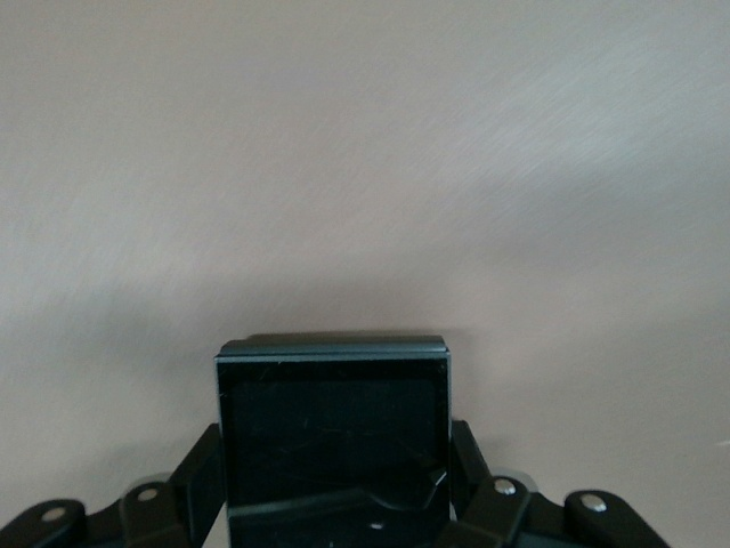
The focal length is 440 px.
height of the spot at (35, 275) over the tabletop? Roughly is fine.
0 centimeters

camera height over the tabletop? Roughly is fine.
15 centimeters

